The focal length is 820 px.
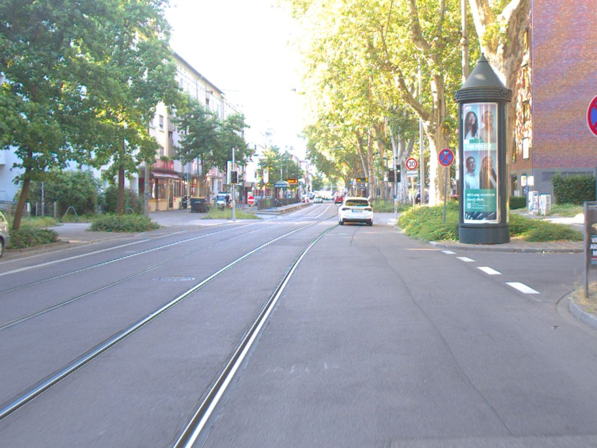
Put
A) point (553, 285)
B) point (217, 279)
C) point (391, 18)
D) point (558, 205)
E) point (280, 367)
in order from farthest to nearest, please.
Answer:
1. point (558, 205)
2. point (391, 18)
3. point (217, 279)
4. point (553, 285)
5. point (280, 367)

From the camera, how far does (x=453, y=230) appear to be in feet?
85.5

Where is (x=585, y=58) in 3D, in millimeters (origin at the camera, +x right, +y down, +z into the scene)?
(24459, -13473, 67350)

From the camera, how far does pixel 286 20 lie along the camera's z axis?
4523cm

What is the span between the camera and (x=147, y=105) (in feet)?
133

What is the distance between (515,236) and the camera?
25.1 meters

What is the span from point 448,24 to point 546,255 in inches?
949

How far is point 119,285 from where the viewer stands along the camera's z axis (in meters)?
14.8

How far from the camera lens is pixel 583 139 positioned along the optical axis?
2661 inches

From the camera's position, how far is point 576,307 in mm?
10332

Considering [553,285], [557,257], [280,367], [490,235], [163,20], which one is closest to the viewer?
[280,367]

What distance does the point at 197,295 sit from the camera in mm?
12909

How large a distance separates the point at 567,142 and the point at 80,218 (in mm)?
40455

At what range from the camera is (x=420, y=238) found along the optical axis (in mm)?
28305

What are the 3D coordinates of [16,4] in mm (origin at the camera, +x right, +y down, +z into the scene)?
(-9630, -7174, 28850)

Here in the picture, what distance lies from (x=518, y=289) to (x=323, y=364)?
6203mm

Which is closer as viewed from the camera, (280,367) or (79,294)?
(280,367)

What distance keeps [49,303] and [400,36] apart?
3566 centimetres

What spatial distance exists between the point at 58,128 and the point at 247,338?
2013 centimetres

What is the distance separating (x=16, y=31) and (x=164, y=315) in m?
25.4

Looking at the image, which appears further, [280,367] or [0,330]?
[0,330]

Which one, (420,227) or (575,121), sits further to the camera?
(575,121)

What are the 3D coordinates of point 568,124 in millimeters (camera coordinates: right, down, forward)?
(23057, -8115, 67659)
